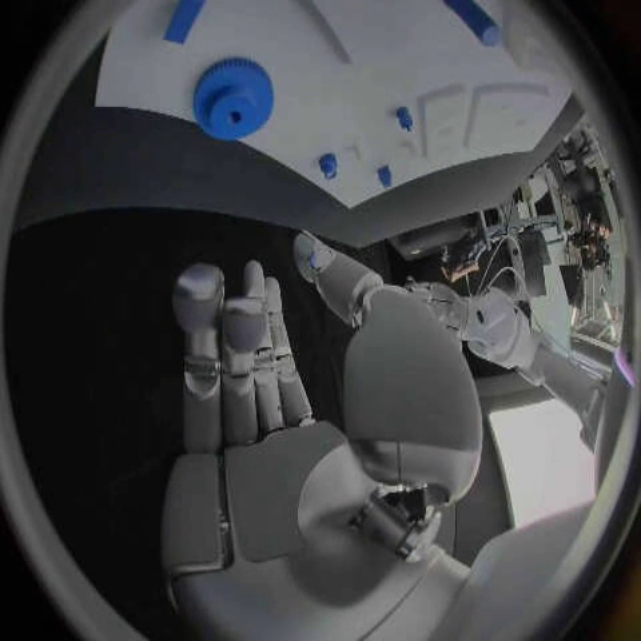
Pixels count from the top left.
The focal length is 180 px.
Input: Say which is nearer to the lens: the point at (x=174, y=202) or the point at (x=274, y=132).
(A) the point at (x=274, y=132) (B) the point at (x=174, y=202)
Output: (A) the point at (x=274, y=132)
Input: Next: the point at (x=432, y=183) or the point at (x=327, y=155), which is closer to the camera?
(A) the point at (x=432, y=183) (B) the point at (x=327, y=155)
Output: (B) the point at (x=327, y=155)
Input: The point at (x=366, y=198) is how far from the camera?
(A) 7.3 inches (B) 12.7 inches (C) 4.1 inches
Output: (B) 12.7 inches
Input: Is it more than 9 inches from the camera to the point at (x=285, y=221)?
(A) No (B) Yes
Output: (B) Yes
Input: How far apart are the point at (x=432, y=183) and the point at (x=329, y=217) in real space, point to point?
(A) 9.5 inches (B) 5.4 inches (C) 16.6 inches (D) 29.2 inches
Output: (A) 9.5 inches
